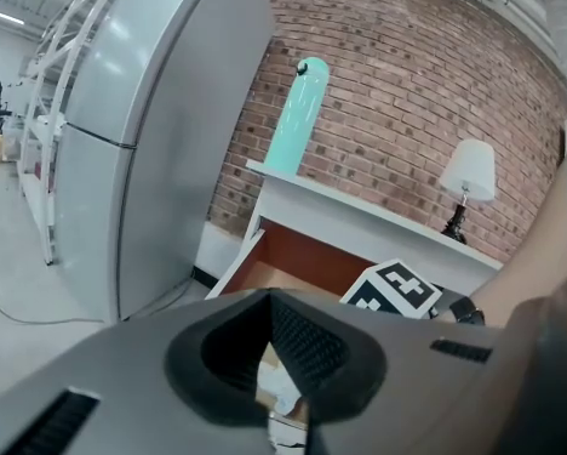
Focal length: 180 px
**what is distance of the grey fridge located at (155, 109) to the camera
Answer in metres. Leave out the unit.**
0.34

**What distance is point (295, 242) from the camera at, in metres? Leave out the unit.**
0.37

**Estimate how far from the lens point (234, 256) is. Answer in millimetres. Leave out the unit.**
960

